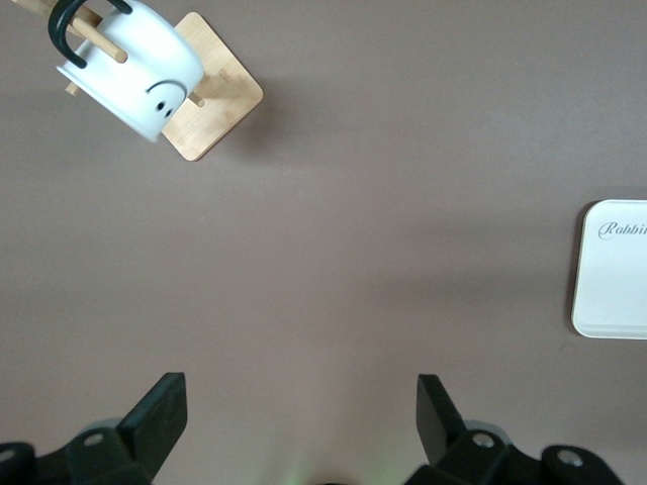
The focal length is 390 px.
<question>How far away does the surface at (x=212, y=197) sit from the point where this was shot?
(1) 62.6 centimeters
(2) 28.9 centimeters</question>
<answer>1</answer>
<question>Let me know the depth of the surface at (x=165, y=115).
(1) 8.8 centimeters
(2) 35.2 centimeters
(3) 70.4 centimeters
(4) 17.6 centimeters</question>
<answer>2</answer>
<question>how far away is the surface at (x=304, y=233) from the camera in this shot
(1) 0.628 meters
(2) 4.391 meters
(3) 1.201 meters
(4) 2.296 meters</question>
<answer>1</answer>
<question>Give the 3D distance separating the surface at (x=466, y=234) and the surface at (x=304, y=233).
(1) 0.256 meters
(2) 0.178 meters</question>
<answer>1</answer>
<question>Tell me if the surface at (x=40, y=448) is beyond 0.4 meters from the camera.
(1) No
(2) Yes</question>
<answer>2</answer>
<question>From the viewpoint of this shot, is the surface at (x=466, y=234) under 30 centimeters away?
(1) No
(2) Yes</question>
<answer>1</answer>
